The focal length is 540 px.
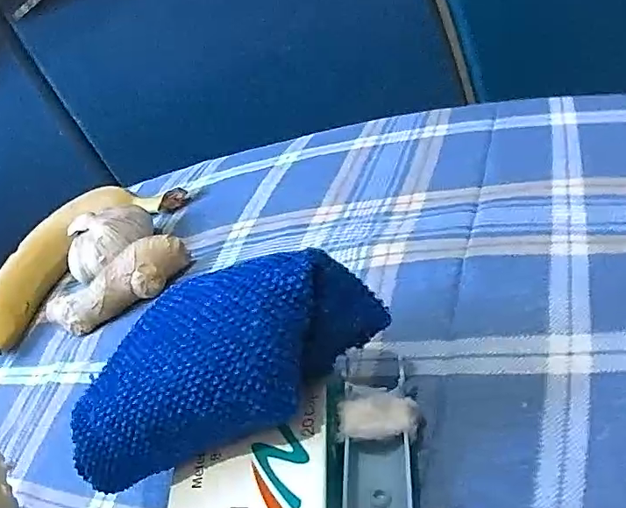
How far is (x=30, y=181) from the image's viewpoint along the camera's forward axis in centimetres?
57.6

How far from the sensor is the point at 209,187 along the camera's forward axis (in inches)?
13.08

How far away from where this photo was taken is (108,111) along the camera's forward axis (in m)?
0.53

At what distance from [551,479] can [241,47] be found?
461 millimetres

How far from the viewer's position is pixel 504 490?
0.12 m

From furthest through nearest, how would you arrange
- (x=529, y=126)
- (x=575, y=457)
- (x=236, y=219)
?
(x=236, y=219)
(x=529, y=126)
(x=575, y=457)

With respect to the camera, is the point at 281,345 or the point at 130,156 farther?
the point at 130,156

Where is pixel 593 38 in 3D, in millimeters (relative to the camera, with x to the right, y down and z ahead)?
(252, -220, 432)

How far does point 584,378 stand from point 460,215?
3.63 inches

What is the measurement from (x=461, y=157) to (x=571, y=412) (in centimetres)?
14.7

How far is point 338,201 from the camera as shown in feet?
0.84

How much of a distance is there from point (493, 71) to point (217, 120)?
26.8 centimetres

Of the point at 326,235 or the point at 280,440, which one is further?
the point at 326,235

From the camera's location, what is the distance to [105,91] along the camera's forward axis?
510 millimetres

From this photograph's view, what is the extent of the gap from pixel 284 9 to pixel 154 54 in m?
0.13

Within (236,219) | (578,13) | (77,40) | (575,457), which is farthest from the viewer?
(77,40)

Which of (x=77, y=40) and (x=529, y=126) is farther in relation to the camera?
(x=77, y=40)

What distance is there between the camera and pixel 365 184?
0.845 feet

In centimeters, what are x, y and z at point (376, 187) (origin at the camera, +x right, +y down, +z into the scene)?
(2.9, -3.2, 25.1)

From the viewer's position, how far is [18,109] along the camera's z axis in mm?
517

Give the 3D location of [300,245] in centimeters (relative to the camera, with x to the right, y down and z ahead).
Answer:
(-0.6, -0.4, 23.7)

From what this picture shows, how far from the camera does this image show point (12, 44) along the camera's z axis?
473 mm

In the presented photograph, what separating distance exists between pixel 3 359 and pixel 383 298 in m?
0.25
